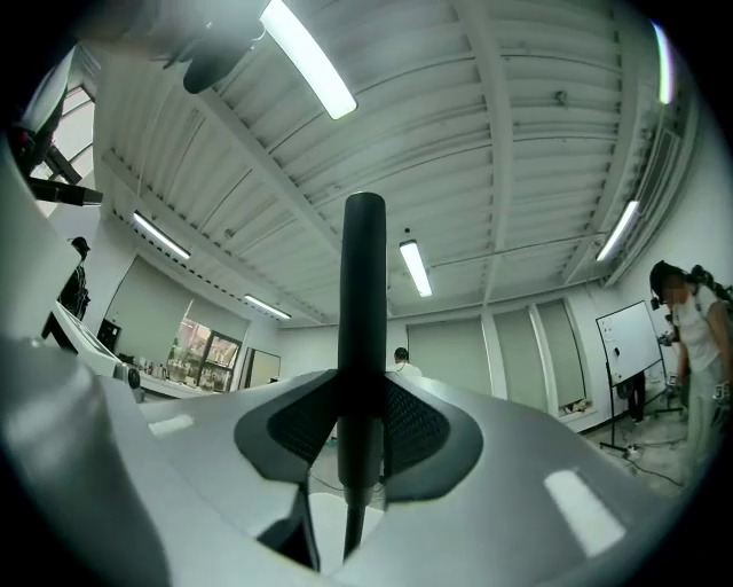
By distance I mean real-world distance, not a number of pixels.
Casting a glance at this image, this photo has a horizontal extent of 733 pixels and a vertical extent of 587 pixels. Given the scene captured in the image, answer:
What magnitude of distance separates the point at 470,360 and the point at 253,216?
14.235 feet

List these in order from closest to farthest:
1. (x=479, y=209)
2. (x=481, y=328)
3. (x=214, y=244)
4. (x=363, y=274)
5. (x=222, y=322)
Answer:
(x=363, y=274), (x=479, y=209), (x=214, y=244), (x=481, y=328), (x=222, y=322)

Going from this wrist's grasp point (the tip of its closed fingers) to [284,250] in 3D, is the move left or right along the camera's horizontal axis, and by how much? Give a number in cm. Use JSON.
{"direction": "left", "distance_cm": 125.7}

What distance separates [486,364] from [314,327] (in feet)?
14.66

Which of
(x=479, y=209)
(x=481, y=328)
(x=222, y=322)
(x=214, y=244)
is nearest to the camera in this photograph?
(x=479, y=209)

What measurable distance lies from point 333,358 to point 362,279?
4539 millimetres

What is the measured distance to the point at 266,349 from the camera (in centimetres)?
490.8

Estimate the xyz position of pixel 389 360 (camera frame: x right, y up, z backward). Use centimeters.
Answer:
(53.3, -156.5, -362.7)

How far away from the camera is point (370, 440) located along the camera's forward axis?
0.10 meters

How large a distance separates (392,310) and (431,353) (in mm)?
1257

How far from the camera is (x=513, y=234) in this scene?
6.082 feet

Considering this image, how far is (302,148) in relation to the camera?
127.4 cm

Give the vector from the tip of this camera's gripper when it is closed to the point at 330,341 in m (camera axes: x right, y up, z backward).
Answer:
(-0.948, -1.343, -4.414)

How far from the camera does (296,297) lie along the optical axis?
3874mm

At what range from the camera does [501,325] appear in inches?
116.28

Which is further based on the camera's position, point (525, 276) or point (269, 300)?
point (269, 300)

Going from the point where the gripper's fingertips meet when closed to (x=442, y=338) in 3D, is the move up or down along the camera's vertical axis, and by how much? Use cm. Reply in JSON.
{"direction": "down", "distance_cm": 98.6}

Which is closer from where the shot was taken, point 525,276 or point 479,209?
point 479,209

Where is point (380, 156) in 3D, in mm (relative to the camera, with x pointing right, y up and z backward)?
(136, 1201, -1337)

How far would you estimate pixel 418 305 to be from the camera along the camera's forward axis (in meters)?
3.72

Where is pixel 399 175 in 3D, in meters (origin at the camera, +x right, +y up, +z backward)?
(0.325, 1.103, -1.492)

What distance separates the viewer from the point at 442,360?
317.1 cm

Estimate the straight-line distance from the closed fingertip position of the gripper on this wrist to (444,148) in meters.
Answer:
1.85

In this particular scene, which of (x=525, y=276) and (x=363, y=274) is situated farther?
(x=525, y=276)

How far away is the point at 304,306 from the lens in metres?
4.16

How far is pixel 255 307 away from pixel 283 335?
136.6 centimetres

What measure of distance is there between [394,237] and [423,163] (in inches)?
38.71
